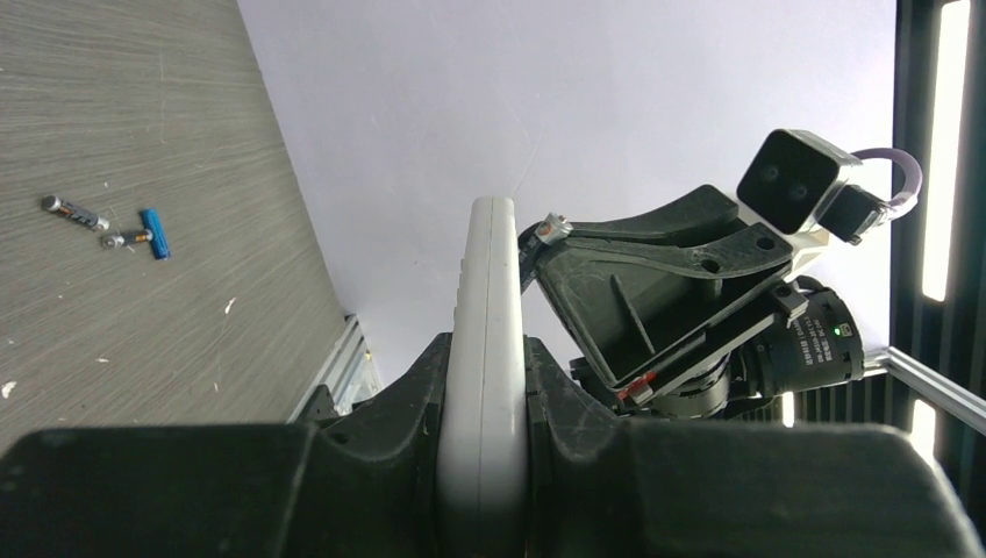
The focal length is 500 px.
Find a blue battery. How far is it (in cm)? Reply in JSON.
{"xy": [149, 214], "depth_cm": 41.7}
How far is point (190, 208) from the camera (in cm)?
48.4
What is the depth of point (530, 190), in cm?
80.5
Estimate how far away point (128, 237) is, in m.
0.39
